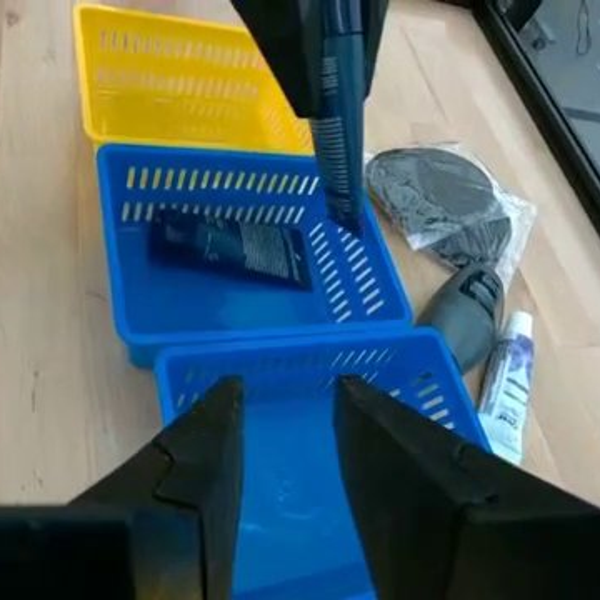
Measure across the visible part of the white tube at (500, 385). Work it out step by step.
True span ≈ 3.0 cm
Opposite edges: (484, 384), (529, 389)
Apparent span = √((529 − 484)² + (389 − 384)²) = 45 px
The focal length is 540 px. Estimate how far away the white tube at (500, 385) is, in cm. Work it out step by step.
Distance from the camera = focal length × true span / apparent span = 540 × 3.0 / 45 = 36.0 cm
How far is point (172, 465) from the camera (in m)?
0.067
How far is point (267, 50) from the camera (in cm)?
22.6
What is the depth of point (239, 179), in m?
0.307
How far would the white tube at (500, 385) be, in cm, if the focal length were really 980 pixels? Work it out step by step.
Distance from the camera = focal length × true span / apparent span = 980 × 3.0 / 45 = 65.3 cm
